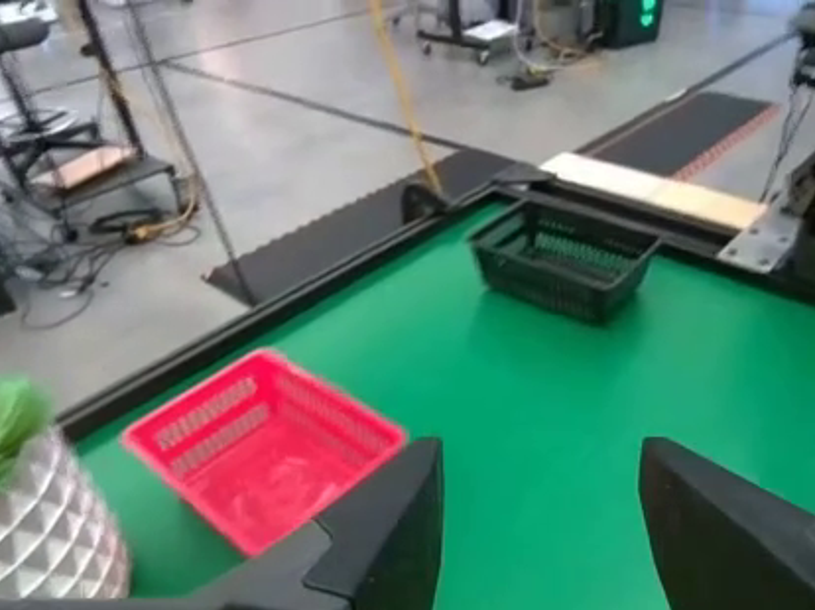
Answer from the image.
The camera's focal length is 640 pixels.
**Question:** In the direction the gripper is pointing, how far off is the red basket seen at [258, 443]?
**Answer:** Estimated 32.2 centimetres.

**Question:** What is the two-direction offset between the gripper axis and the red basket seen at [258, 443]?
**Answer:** It's 17.5 centimetres to the left and 16.2 centimetres down.

